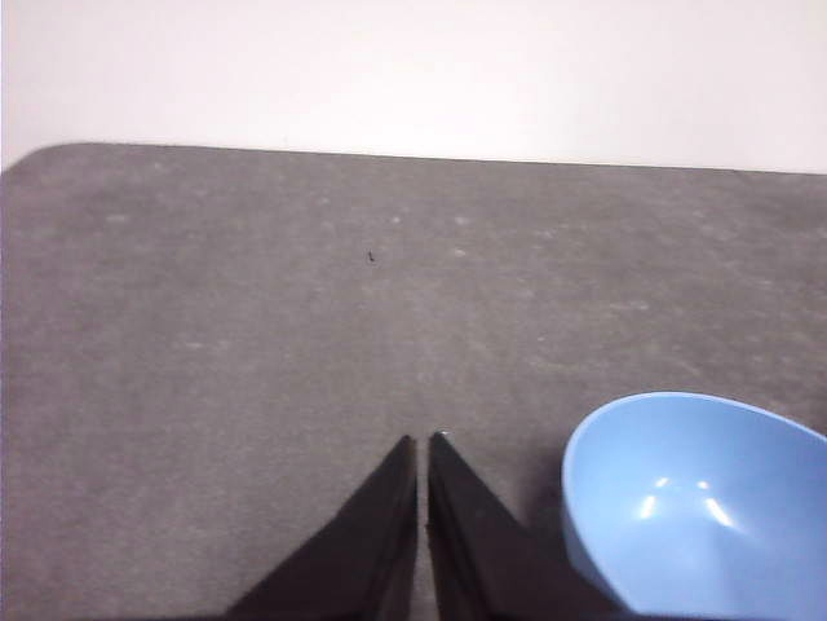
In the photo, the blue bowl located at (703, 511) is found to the right of the gripper.
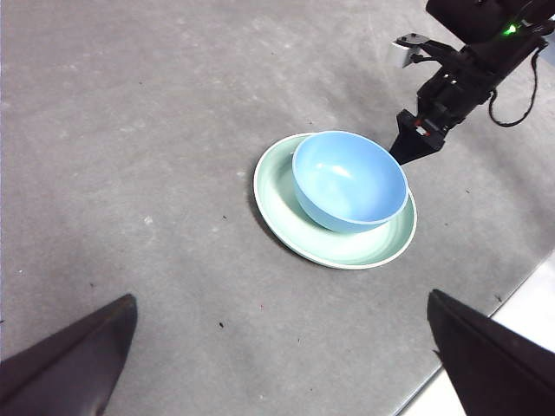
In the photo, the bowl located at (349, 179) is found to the right of the gripper.
